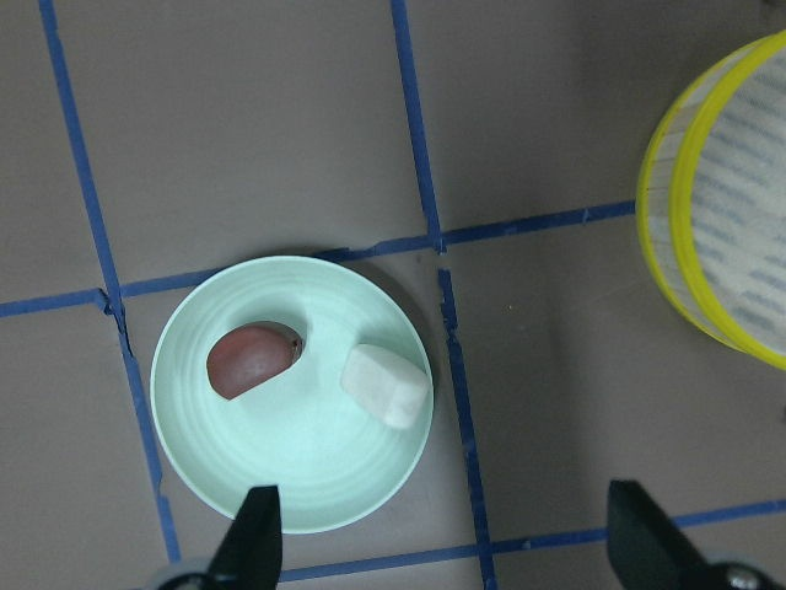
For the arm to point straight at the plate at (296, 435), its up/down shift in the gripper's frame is 0.077 m down.
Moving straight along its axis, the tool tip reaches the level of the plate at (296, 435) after 0.261 m.
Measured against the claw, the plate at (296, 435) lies left.
